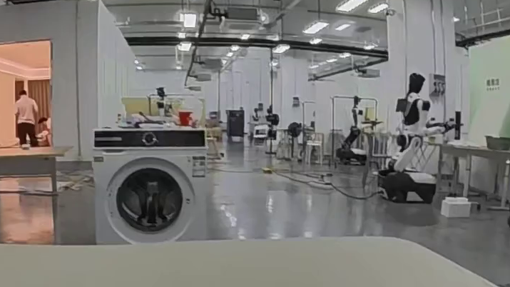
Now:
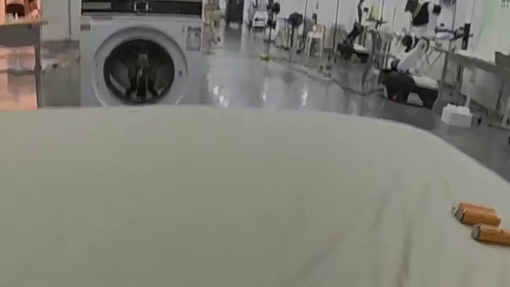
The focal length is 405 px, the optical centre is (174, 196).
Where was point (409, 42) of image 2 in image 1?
[403, 141]
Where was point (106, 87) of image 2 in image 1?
[119, 215]
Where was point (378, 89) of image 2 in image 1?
[378, 192]
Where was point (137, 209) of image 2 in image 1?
out of view
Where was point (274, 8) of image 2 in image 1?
[273, 119]
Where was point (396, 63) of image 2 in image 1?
[393, 164]
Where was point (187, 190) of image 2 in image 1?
out of view
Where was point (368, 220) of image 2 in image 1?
out of view
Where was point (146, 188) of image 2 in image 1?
out of view
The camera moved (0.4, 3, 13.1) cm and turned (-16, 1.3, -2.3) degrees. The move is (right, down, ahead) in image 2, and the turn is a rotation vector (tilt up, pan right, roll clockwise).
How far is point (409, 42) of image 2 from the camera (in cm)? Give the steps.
Same point in image 1: (403, 141)
Lens distortion: too large to triangulate
Depth: about 403.5 cm
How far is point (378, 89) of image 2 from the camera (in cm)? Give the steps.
Same point in image 1: (378, 192)
Lens distortion: too large to triangulate
Depth: about 460.8 cm
